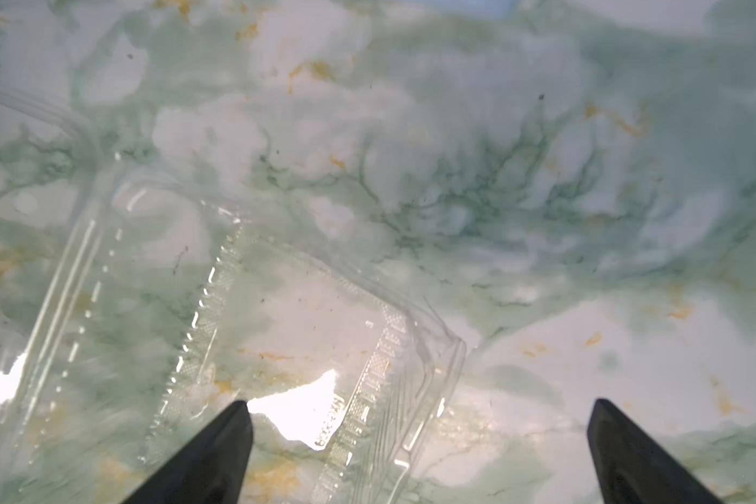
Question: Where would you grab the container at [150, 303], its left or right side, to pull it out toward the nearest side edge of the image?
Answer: left

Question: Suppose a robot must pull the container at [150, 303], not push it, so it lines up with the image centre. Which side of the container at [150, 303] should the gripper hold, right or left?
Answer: right

